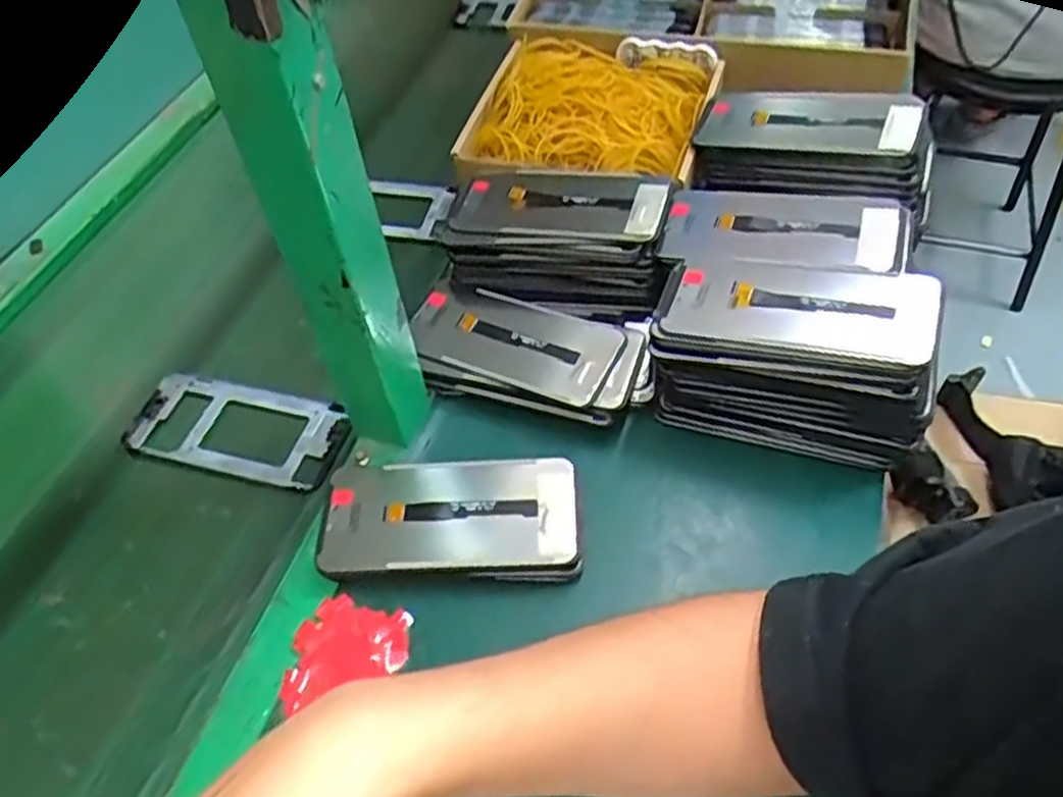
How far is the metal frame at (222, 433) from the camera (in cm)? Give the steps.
Edge pixels: (142, 410), (339, 453)
Physical size ≈ 14.6 cm
Size in pixels = √((339 − 142)² + (453 − 410)²) = 202 px
Focal length ≈ 800 px
Depth = focal length × physical size ÷ size in pixels = 800 × 14.6 ÷ 202 = 57.8 cm
